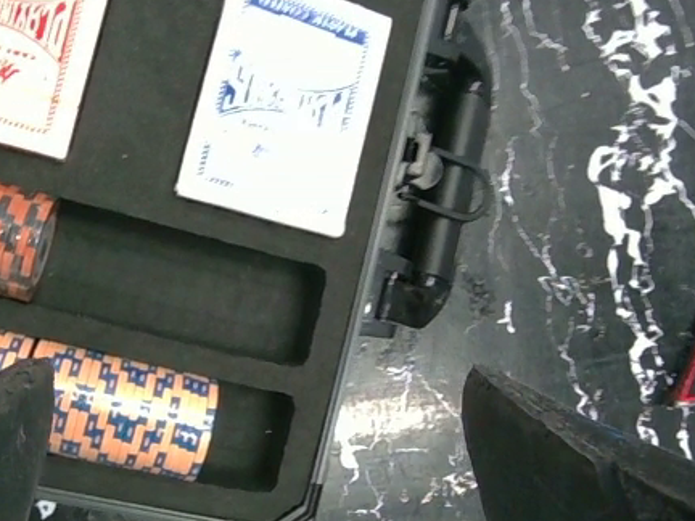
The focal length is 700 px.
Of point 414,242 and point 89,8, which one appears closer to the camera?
point 89,8

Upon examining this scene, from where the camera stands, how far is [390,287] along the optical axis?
0.29 meters

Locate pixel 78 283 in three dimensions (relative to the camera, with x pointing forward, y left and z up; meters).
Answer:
(0.264, 0.106, -0.009)

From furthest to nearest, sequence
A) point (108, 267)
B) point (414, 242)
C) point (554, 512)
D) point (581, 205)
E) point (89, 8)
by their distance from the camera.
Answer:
1. point (581, 205)
2. point (414, 242)
3. point (108, 267)
4. point (89, 8)
5. point (554, 512)

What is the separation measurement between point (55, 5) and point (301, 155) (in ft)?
0.34

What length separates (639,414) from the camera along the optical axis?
1.273 ft

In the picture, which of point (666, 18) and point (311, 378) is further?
point (666, 18)

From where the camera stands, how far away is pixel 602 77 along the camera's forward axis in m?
0.39

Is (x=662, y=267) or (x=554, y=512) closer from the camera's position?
(x=554, y=512)

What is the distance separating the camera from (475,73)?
33.1 cm

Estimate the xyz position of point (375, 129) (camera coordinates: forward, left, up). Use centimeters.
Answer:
(28.3, -1.0, 5.2)

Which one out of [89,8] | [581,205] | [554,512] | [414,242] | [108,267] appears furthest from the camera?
[581,205]

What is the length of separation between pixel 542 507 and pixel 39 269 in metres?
0.19

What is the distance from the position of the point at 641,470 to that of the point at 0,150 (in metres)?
0.23

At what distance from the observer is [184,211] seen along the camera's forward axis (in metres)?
0.26

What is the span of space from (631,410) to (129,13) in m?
0.32

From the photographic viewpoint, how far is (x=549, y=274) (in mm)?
373

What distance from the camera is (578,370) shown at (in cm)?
37.6

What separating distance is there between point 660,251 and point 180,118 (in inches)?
10.74

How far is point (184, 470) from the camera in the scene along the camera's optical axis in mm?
244

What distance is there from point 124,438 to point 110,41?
5.68 inches

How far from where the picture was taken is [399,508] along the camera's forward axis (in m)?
0.34

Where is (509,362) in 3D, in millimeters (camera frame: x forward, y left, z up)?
(363, -81, -52)
